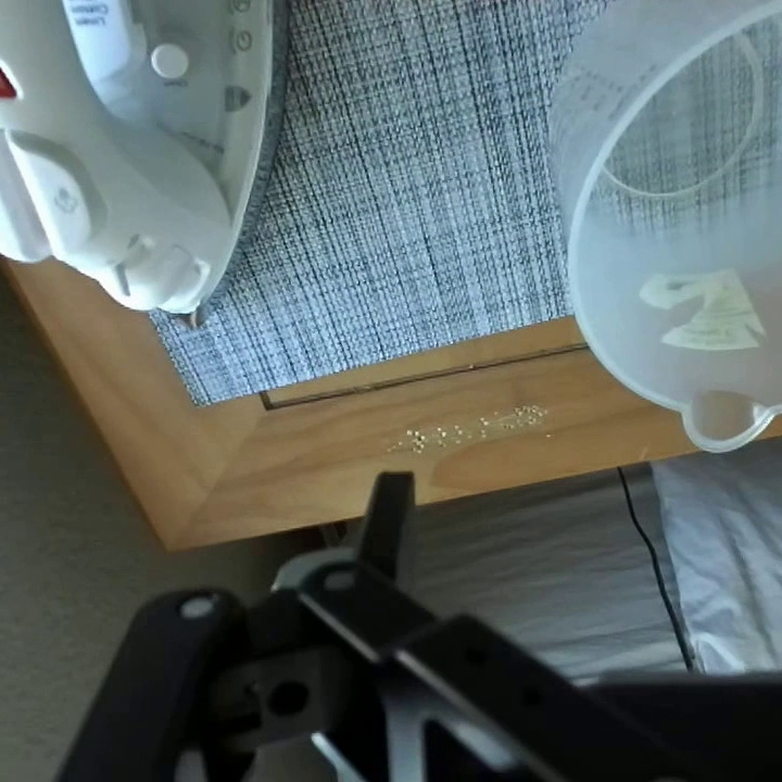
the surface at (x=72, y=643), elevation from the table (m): 0.00
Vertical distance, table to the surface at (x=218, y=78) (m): 0.05
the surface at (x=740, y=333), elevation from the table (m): 0.08
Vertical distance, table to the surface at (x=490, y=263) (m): 0.00
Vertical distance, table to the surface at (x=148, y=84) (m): 0.06
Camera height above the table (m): 0.32
